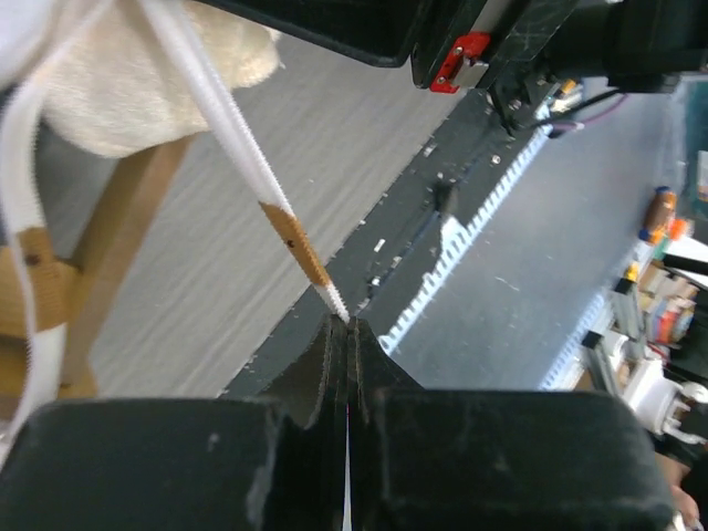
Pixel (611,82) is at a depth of 15.1 in.
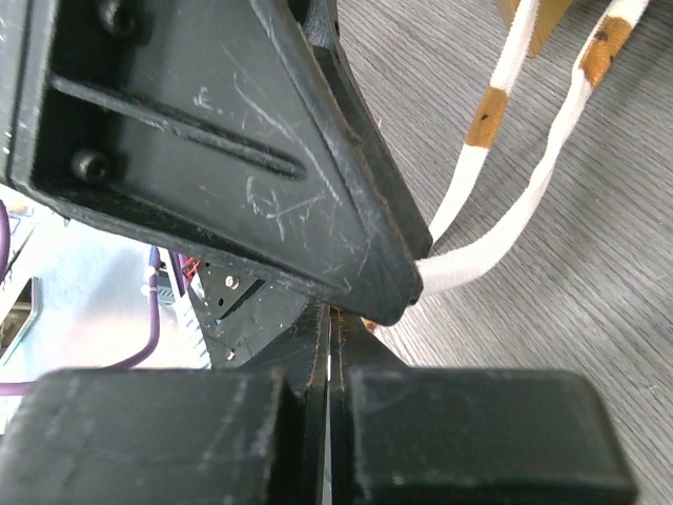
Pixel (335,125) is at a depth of 3.2 in.
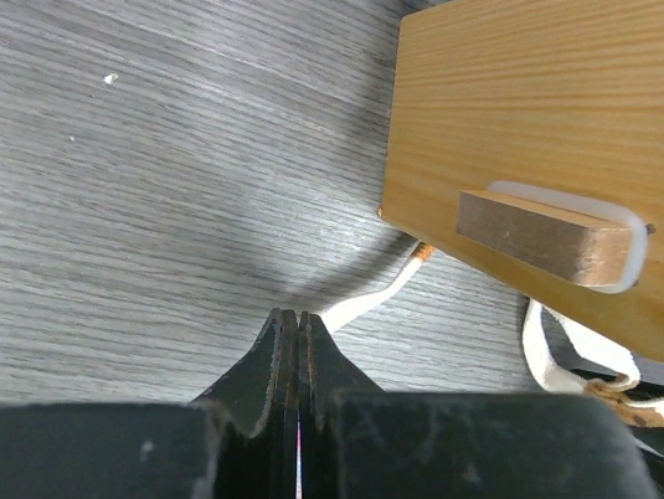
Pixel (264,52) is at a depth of 5.4 in.
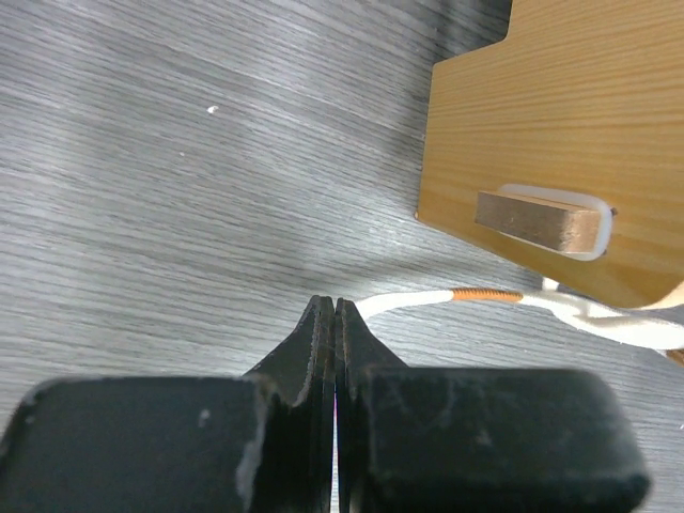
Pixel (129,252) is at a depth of 5.9 in.
